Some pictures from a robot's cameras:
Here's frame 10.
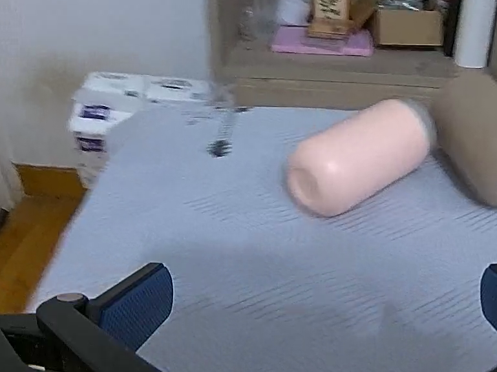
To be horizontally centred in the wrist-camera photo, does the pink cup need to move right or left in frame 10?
left
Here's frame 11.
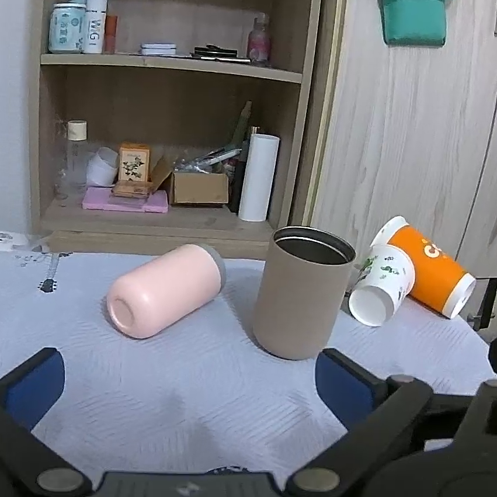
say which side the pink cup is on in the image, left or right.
left
